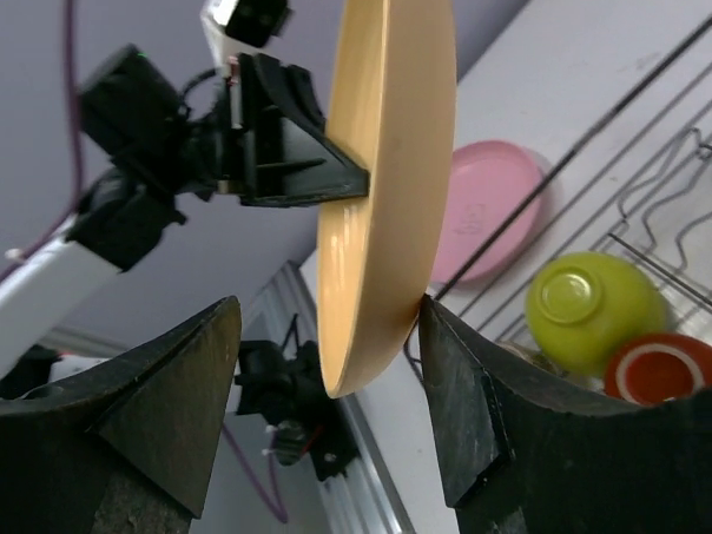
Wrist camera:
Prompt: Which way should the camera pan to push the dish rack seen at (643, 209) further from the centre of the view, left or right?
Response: Left.

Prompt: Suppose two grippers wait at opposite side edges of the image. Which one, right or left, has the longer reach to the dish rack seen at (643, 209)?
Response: Left.

